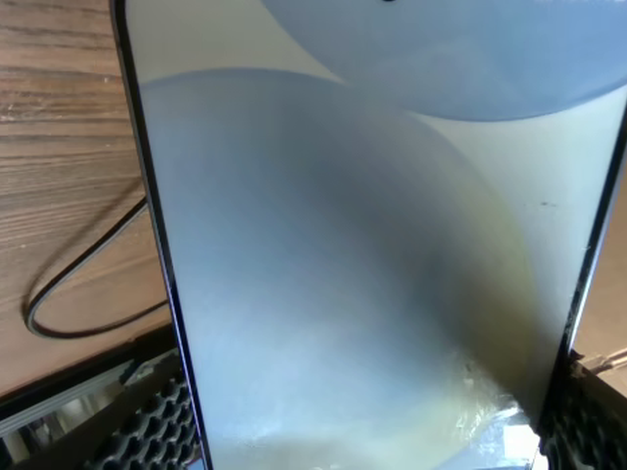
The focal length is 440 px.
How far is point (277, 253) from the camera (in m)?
0.074
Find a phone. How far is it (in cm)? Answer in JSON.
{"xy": [383, 126], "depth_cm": 6.5}
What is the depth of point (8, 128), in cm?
14.4
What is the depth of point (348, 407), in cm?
8.8
